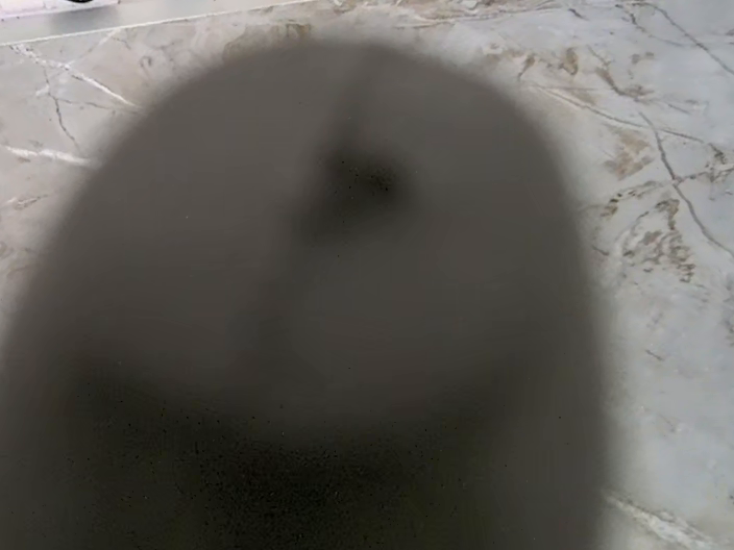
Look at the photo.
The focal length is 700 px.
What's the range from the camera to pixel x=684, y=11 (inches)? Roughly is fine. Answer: 18 in
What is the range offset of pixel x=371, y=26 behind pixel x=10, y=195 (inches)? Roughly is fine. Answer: 3 in
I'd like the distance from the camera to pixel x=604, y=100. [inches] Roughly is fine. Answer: 17 in
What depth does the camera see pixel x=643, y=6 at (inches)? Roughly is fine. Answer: 18 in
